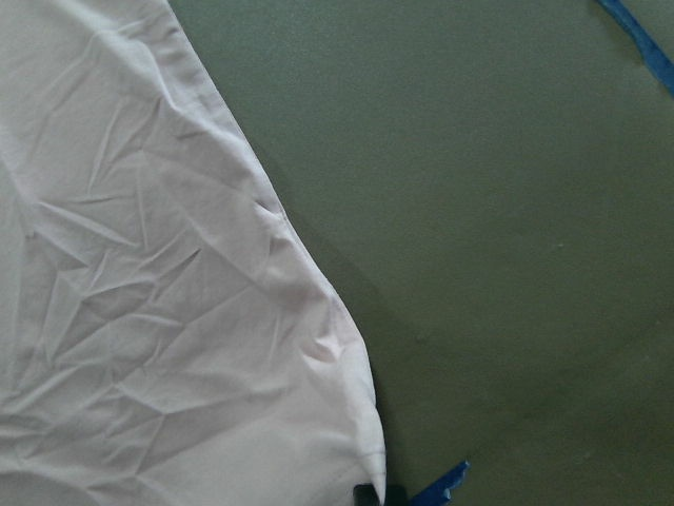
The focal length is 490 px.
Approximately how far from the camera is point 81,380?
227mm

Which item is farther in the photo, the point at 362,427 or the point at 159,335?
the point at 159,335

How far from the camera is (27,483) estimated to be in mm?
224

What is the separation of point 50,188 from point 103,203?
0.029 m

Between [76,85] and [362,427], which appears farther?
[76,85]

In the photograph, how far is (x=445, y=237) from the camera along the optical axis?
224 millimetres

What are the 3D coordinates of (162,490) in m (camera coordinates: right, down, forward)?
(-0.080, 0.109, 0.221)

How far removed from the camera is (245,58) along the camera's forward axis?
0.779ft

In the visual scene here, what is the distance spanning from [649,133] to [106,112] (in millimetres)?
257

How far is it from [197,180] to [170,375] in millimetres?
92

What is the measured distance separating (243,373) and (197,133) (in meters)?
0.116

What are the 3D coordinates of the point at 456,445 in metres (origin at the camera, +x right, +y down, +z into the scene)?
(0.052, 0.086, 0.216)

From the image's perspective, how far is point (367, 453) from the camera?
200 millimetres

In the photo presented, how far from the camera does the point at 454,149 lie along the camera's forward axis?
0.747 feet

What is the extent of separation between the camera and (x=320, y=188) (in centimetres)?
23.0

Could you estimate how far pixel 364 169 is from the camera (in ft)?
0.753

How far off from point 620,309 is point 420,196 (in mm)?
102

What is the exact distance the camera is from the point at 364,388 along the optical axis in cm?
21.0

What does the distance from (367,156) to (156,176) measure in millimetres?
101

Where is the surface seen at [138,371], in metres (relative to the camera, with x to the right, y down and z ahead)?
(-0.093, 0.056, 0.226)
